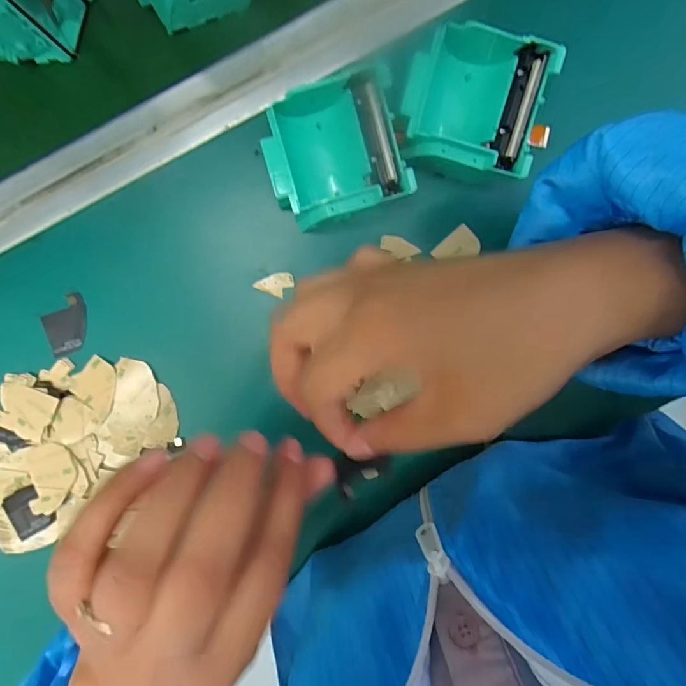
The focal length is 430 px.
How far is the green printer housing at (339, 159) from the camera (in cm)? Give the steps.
Opposite edges: (267, 169), (392, 124)
Actual span ≈ 8.1 cm
Apparent span = √((392 − 267)² + (169 − 124)²) = 133 px
Depth = focal length × actual span ÷ apparent span = 430 × 8.1 ÷ 133 = 26.2 cm
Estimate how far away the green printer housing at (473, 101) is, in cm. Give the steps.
Opposite edges: (498, 29), (454, 178)
Actual span ≈ 9.3 cm
Apparent span = √((498 − 454)² + (178 − 29)²) = 155 px
Depth = focal length × actual span ÷ apparent span = 430 × 9.3 ÷ 155 = 25.8 cm
